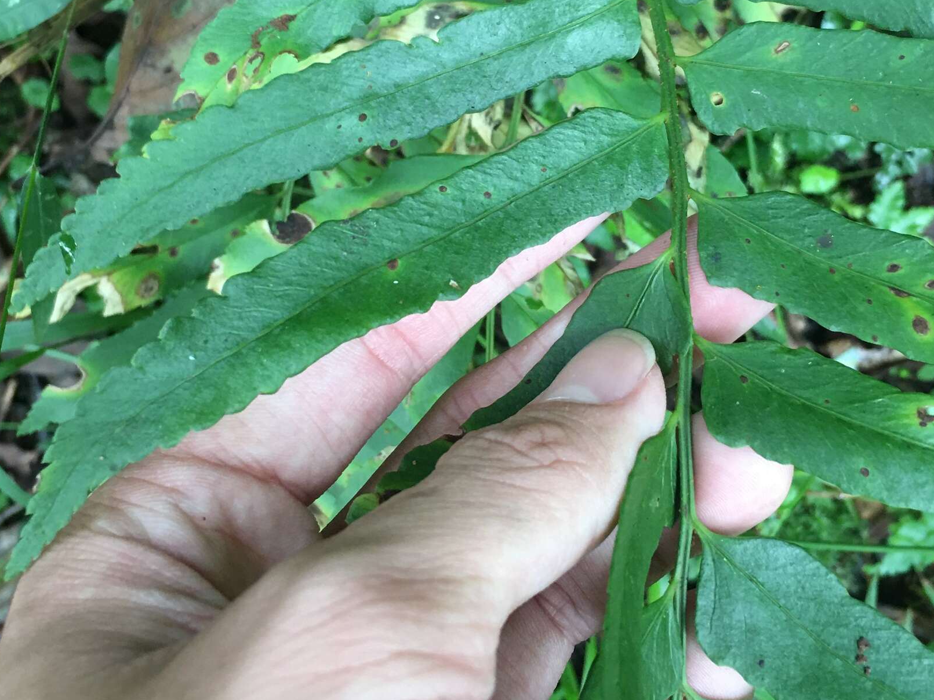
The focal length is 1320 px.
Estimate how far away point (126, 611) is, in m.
0.190
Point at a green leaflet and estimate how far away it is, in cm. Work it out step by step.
Location: (338, 299)
Edge pixels: (10, 565), (656, 119)
Span in the image = sqrt((656 - 10)^2 + (565 - 119)^2) = 785 px
Physical span: about 11.0 cm
Distance from the camera = focal length * physical span / span in the image = 1320 * 11.0 / 785 = 18.5 cm
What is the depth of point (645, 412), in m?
0.190
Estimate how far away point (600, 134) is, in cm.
20.0
